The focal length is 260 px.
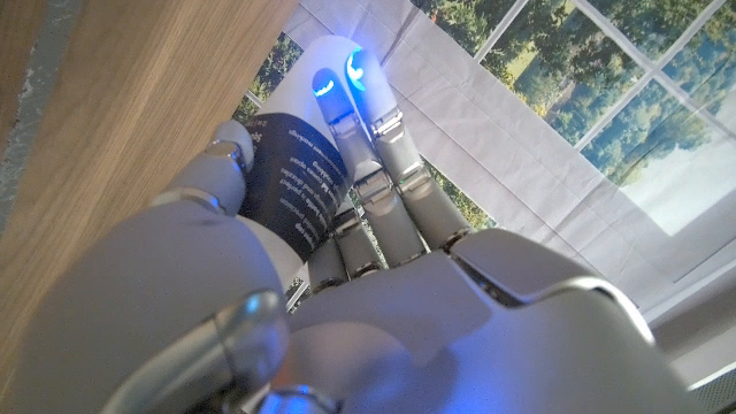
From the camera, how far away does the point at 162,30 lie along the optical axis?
0.906ft

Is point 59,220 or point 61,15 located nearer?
point 61,15

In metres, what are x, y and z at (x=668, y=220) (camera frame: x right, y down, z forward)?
(0.466, 0.010, 0.392)

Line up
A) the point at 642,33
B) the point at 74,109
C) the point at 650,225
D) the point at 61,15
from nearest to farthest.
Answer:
the point at 61,15 < the point at 74,109 < the point at 642,33 < the point at 650,225

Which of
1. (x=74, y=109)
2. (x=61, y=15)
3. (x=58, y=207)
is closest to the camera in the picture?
(x=61, y=15)

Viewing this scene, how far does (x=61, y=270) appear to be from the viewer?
38.5cm

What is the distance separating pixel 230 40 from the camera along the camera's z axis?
0.359 metres

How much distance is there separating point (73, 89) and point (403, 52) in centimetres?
39.8

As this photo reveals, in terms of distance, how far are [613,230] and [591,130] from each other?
0.152 metres

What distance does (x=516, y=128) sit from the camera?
0.403m

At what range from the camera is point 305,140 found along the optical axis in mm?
114

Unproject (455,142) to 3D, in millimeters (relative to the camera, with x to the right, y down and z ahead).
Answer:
(154, -107, 423)

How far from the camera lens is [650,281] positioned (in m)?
0.416

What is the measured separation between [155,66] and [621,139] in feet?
2.062

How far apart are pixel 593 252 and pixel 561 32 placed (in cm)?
31.6

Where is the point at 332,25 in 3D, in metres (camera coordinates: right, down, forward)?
(-0.048, -0.281, 0.421)

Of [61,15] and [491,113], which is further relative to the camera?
[491,113]

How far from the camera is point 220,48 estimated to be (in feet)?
1.164

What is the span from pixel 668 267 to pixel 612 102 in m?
0.258

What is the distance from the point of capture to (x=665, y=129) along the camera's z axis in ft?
1.207

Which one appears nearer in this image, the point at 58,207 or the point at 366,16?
the point at 58,207

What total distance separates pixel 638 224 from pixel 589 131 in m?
0.158

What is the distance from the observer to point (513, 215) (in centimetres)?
43.3
